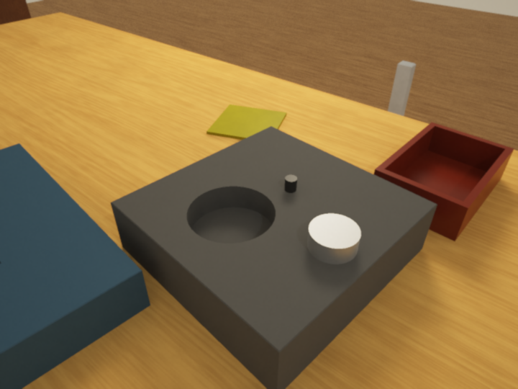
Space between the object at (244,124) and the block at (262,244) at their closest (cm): 3.8
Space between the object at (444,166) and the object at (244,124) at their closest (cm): 11.6
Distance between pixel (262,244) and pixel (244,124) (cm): 21.9
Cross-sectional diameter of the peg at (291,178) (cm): 0.8
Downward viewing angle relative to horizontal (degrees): 37
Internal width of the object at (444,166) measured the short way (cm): 5.9
